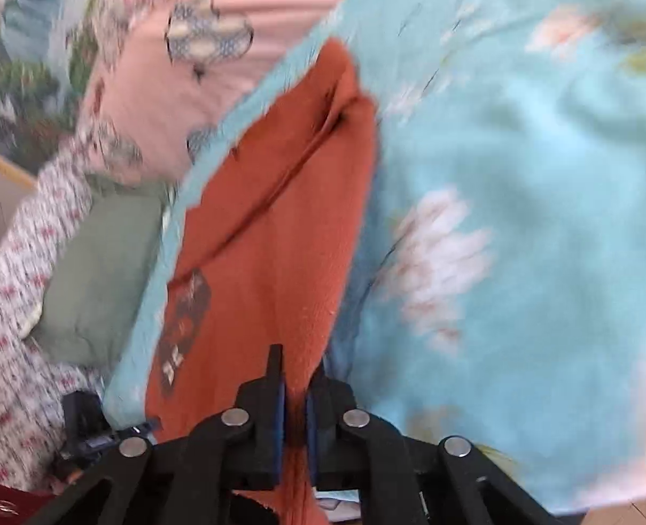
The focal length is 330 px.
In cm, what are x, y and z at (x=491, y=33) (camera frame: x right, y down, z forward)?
(14.0, -18.1, 19.1)

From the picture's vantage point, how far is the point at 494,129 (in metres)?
0.155

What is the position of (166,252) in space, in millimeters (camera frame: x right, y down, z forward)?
(-402, -29, 789)

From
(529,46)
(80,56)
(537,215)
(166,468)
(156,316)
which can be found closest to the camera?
(166,468)

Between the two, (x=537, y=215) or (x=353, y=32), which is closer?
(x=537, y=215)

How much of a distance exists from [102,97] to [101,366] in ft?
2.604

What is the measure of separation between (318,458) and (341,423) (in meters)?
0.012

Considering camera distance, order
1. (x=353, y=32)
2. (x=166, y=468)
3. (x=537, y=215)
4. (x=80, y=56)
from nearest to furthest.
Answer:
(x=166, y=468), (x=537, y=215), (x=353, y=32), (x=80, y=56)

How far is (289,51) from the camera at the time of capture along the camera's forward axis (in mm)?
574

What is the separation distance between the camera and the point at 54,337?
0.645 meters

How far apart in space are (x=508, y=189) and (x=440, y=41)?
21.9cm

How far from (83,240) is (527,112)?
1023 millimetres

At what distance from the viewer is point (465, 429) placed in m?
0.108

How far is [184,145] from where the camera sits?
31.63 inches

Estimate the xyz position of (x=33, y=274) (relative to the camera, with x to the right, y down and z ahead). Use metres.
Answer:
(-0.806, 0.027, 0.664)

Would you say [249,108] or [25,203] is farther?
[25,203]

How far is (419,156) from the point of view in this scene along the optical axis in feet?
0.661

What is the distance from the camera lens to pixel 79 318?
686mm

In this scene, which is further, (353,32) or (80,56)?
(80,56)

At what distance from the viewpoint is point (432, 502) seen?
0.067 metres

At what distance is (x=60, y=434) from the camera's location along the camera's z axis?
554mm

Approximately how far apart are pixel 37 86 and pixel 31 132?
1.080 feet

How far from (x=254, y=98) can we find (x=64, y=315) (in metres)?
0.732
